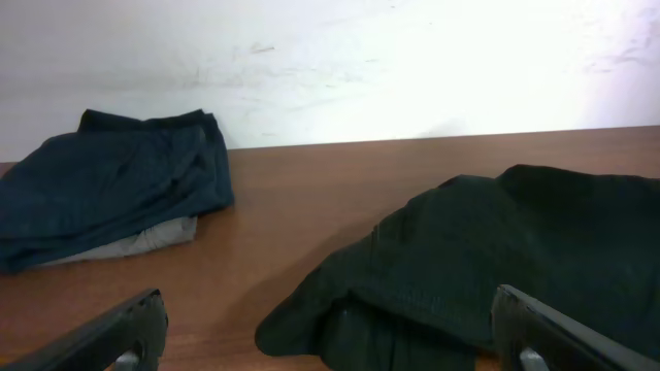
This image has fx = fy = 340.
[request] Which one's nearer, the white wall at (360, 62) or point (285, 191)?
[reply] point (285, 191)
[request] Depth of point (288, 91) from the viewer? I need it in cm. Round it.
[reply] 58 cm
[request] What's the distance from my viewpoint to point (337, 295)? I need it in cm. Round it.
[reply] 27 cm
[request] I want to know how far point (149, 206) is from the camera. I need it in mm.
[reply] 395 mm
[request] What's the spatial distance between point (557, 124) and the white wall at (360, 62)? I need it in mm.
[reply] 414 mm
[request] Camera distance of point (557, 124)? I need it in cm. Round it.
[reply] 65 cm
